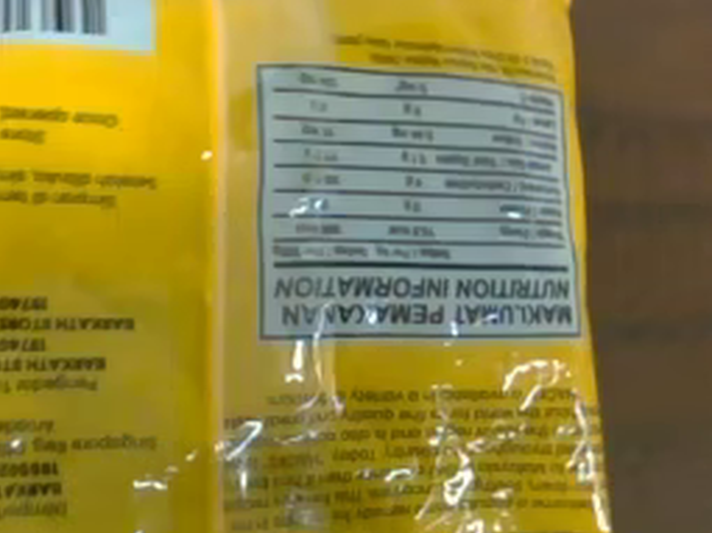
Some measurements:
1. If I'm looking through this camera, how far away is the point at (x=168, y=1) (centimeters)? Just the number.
10.1
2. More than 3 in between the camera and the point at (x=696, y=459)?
Yes.
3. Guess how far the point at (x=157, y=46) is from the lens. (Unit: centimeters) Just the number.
9.9
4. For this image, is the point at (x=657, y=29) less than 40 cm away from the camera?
Yes.
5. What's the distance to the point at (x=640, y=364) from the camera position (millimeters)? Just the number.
150
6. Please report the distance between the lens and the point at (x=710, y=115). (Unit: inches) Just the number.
6.3
